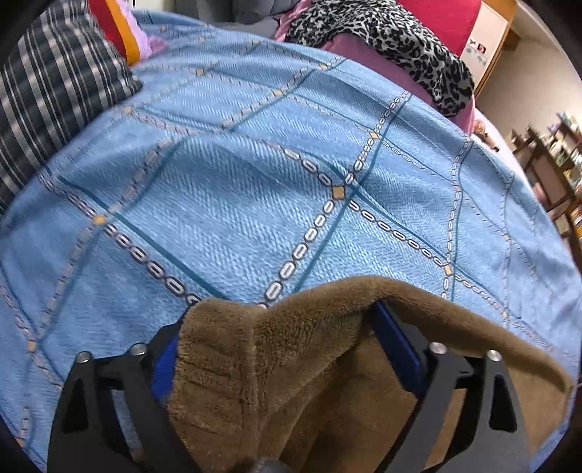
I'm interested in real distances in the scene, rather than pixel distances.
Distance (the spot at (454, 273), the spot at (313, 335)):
18.0 cm.
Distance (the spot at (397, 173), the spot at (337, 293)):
18.0 cm.
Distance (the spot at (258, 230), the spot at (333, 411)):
12.4 cm.
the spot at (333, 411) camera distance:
9.6 cm.
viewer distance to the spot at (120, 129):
16.2 cm.
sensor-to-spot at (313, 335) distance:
8.4 cm.
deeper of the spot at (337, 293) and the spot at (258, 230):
The spot at (258, 230).
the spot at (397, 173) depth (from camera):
21.0 cm.
